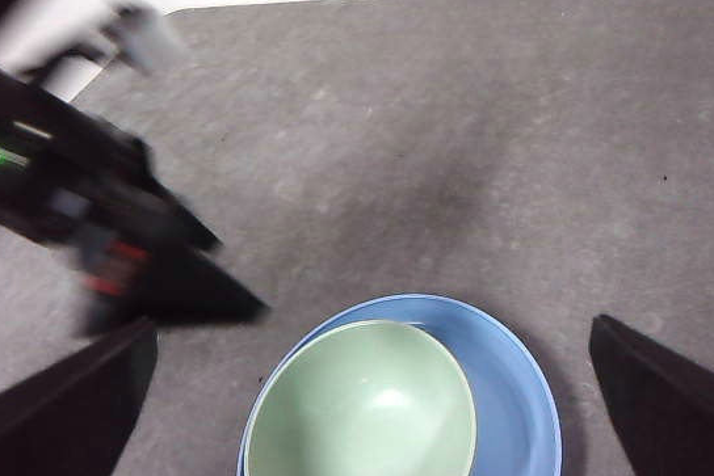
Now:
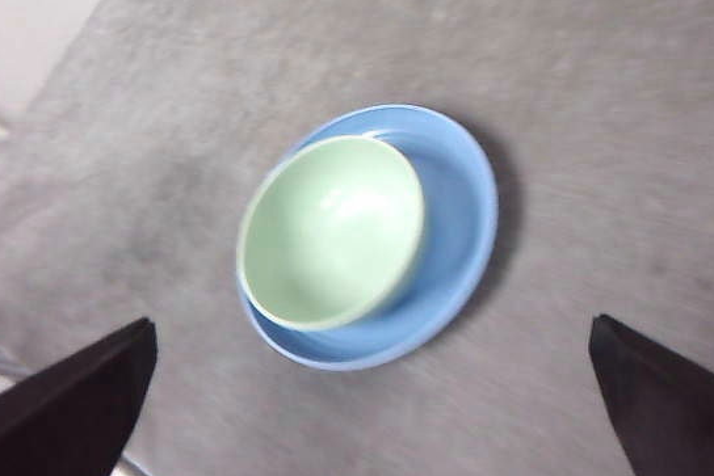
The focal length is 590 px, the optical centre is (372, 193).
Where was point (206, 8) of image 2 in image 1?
hidden
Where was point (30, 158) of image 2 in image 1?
out of view
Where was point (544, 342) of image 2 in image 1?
out of view
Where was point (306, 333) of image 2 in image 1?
out of view
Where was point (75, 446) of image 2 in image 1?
on the gripper
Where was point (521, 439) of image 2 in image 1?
out of view
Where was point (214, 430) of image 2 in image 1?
out of view
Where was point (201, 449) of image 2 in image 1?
out of view
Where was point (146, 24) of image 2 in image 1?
hidden
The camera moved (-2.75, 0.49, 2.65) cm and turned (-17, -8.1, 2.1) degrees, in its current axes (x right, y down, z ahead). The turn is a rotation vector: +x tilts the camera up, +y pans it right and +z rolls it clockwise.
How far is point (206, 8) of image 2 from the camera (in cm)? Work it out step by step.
Match in image 1: hidden, so can't triangulate
Depth by eye ≈ 66.7 cm
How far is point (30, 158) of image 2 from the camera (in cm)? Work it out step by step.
Match in image 1: out of view, so can't triangulate
Depth by eye ≈ 68.6 cm
